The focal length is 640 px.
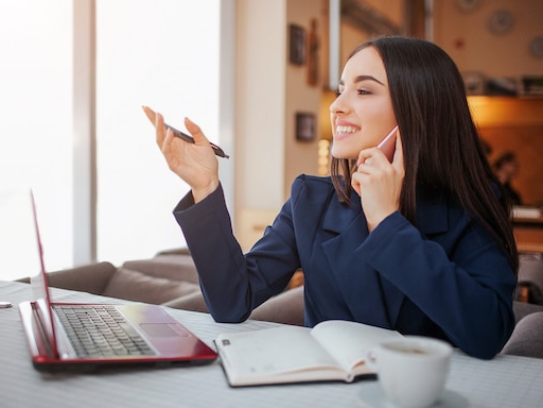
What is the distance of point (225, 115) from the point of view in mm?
5076

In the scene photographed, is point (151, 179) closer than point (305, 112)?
Yes

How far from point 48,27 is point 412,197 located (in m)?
2.93

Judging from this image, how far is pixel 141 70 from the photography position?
14.3 ft

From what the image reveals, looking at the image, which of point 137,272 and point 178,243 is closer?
point 137,272

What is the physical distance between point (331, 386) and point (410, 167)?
0.60m

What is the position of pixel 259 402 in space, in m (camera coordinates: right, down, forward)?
(-0.02, 0.25, 0.82)

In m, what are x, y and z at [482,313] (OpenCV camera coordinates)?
(0.36, 0.19, 1.11)

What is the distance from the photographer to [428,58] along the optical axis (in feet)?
4.53

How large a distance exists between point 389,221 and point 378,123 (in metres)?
0.30

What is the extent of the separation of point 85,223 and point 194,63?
1.69 meters

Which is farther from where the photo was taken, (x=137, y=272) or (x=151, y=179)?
(x=151, y=179)

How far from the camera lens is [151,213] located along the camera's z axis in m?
4.51

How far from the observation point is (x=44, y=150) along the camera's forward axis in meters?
3.64

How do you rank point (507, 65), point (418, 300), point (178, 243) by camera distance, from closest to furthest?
1. point (418, 300)
2. point (178, 243)
3. point (507, 65)

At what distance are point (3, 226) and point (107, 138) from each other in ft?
3.19

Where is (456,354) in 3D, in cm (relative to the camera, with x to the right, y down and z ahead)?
(31, 25, 109)

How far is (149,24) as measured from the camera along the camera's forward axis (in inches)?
173

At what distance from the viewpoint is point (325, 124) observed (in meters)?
5.84

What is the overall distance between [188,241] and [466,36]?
808 centimetres

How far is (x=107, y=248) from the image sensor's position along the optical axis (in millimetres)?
4092

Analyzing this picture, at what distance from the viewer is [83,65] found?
379 cm

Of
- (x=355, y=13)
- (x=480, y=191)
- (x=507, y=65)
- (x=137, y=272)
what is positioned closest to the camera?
(x=480, y=191)
